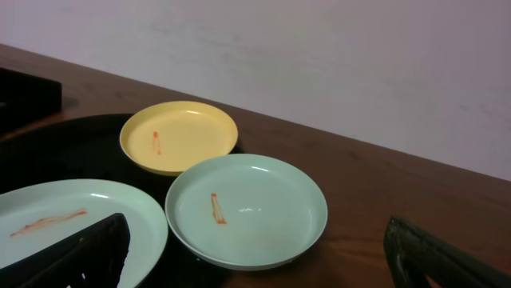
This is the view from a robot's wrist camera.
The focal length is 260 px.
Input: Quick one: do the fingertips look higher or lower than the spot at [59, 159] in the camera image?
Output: lower
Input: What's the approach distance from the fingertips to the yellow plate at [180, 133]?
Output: 33.3 cm
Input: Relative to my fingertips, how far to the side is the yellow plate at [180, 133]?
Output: 12.6 cm to the left
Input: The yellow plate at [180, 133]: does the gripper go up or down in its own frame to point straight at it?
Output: down
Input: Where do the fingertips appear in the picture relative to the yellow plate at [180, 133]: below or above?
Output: below
